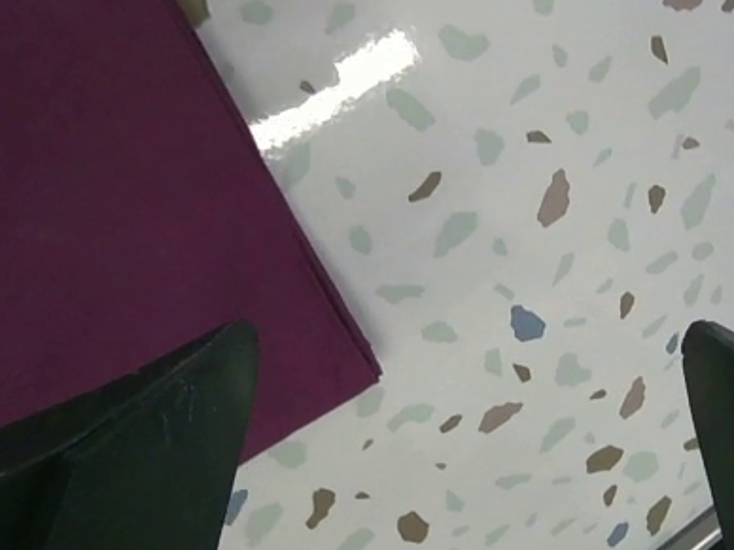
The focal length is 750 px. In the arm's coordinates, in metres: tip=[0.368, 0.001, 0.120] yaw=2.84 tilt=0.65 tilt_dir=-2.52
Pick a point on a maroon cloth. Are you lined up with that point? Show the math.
Maroon cloth: pixel (72, 210)
Spot straight below the gripper: (331, 195)
Offset right in the image ≈ -0.074 m
Offset up in the image ≈ 0.006 m (as if seen from straight overhead; perspective puts the point's pixel below the landing spot)
Image right, in the arm's axes = (cos(yaw), sin(yaw)) = (cos(2.84), sin(2.84)) = (-0.955, 0.297)
Image up, in the arm's axes = (-sin(yaw), cos(yaw)) = (-0.297, -0.955)
Move = offset right · image right + offset up · image up = -0.074 · (-0.955, 0.297) + 0.006 · (-0.297, -0.955) = (0.069, -0.028) m
Goal = tip + move = (0.368, 0.001) + (0.069, -0.028) = (0.437, -0.027) m
Length of the move = √(0.069² + (-0.028)²) = 0.074 m
Lined up (within 0.02 m)? 0.074 ≥ 0.02, so no
